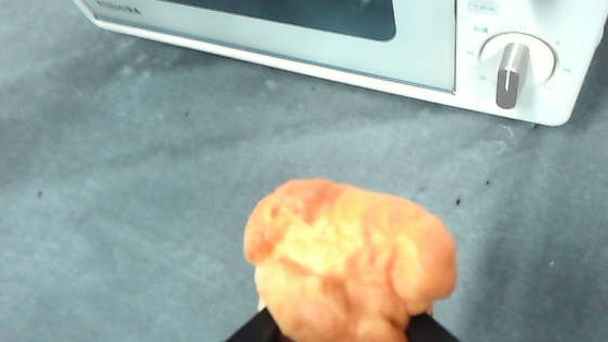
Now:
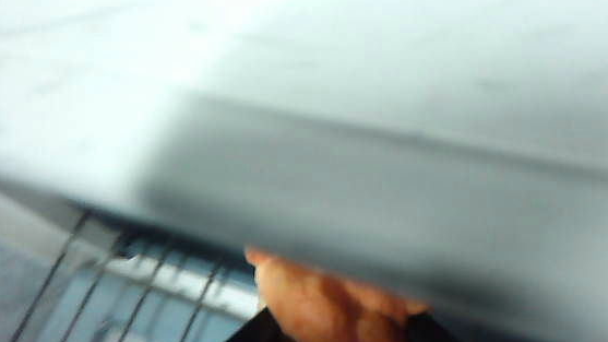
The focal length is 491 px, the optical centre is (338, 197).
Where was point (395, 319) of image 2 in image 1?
on the gripper
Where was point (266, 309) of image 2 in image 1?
on the gripper
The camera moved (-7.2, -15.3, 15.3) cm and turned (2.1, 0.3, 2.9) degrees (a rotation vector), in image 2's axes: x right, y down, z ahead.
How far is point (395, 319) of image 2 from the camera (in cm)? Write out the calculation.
Same point in image 1: it moves with the camera, so can't triangulate
Depth by eye ≈ 9.9 cm
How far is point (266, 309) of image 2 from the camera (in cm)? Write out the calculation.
Same point in image 1: it moves with the camera, so can't triangulate
Depth by eye ≈ 11.4 cm
